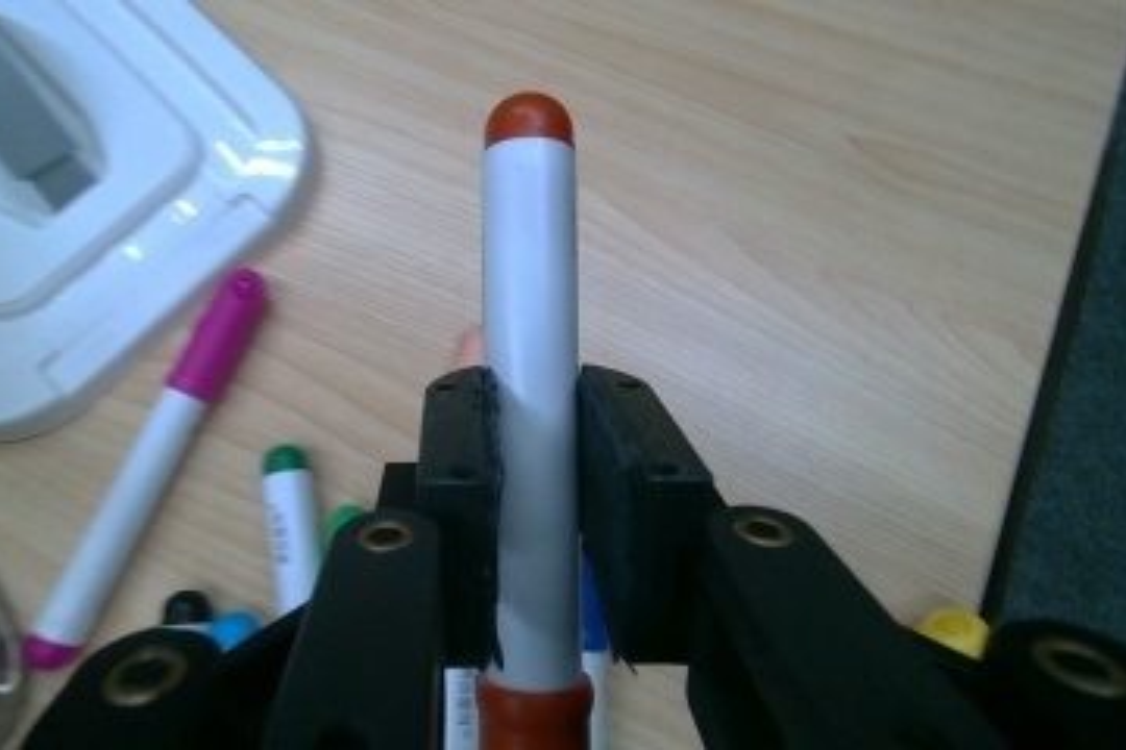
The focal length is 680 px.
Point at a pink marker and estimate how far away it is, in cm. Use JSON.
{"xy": [223, 329], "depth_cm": 22.3}
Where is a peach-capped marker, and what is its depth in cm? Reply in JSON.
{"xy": [536, 682], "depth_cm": 9.2}
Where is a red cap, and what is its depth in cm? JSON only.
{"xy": [527, 117], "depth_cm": 10.3}
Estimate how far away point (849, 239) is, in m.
0.23
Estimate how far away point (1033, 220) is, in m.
0.23
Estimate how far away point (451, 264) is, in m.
0.24
